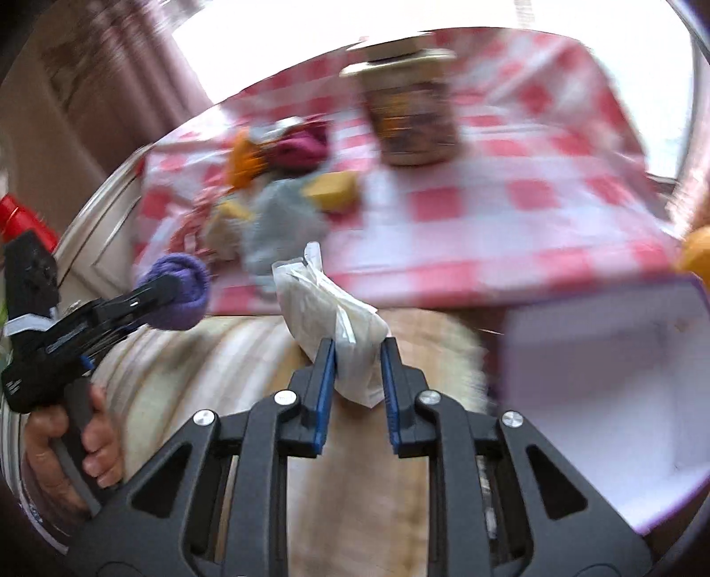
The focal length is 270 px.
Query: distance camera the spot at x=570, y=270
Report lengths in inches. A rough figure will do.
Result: 7
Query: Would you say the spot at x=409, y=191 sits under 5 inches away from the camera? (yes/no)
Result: no
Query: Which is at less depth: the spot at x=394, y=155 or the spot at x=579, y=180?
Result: spot at x=579, y=180
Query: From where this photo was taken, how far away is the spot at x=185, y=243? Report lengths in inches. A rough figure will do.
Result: 15
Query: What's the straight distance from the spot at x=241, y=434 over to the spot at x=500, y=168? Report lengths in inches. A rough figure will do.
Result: 13
